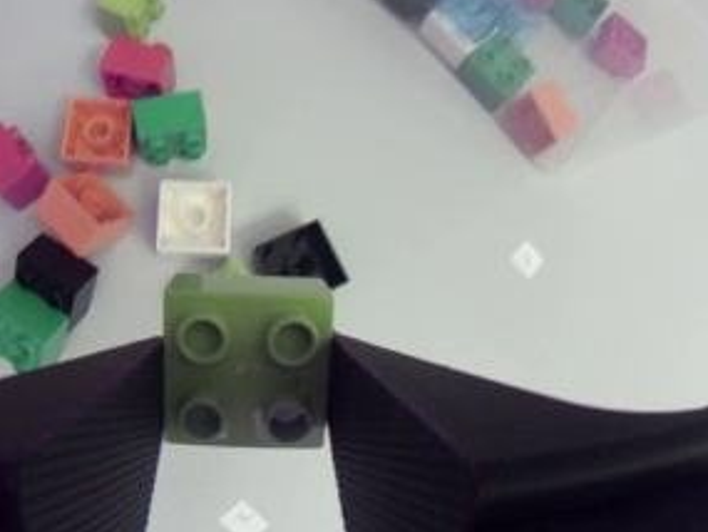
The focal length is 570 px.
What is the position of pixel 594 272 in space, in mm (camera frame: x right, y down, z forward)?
(140, 7, 308)

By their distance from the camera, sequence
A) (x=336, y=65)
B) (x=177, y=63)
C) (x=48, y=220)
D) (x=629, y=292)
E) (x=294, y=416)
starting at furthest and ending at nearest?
(x=629, y=292), (x=336, y=65), (x=177, y=63), (x=48, y=220), (x=294, y=416)

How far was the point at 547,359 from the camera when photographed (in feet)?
0.955

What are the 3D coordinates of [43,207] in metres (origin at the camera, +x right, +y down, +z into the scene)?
(-0.132, -0.023, 0.215)

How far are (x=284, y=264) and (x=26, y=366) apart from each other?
0.394ft

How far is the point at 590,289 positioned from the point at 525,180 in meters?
0.073

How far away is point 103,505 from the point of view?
0.063 meters

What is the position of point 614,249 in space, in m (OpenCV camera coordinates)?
(0.157, -0.006, 0.314)

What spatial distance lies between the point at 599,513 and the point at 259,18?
0.296 meters

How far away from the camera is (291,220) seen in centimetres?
27.0

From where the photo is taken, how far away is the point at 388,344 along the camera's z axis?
0.890 feet

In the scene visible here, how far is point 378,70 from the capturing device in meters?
0.297

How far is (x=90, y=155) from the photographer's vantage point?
0.784 feet

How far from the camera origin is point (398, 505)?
0.065 m

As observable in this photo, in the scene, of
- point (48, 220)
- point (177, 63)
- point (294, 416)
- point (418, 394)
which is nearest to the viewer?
point (418, 394)

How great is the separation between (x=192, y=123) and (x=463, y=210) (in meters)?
0.145

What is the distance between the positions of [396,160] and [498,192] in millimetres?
60

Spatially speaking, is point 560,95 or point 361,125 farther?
point 361,125

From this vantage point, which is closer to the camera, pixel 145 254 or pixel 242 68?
pixel 145 254

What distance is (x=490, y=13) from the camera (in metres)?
0.242

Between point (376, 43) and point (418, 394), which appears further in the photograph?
point (376, 43)

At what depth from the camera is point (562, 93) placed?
0.247 meters

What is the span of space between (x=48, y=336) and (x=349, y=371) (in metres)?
0.167
